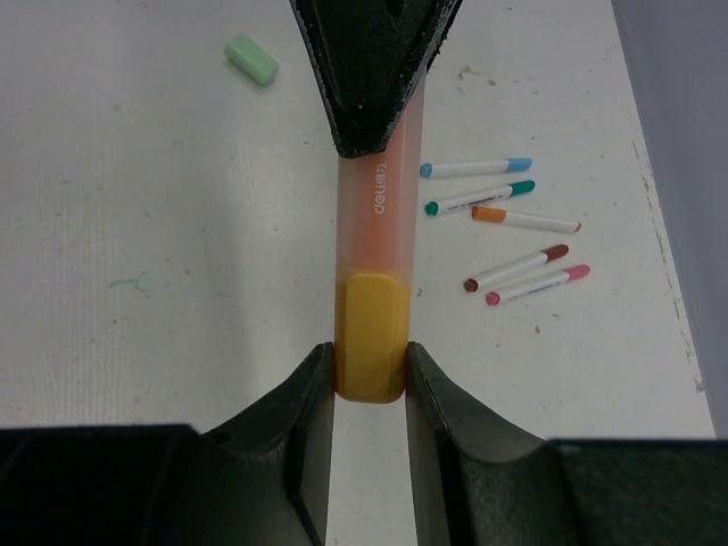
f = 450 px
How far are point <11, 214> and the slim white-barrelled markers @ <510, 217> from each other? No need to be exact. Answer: Roughly 16 in in a straight line.
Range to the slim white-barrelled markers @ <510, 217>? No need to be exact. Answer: Approximately 17 in.
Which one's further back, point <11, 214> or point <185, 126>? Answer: Point <185, 126> is the more distant one.
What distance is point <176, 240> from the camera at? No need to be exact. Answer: It's about 13 in away.
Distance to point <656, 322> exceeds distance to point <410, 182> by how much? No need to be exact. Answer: By about 14 in.
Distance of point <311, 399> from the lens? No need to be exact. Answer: Maybe 4 in.
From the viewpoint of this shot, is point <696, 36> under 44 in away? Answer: yes
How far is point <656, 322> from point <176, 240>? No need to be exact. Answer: Just about 19 in.
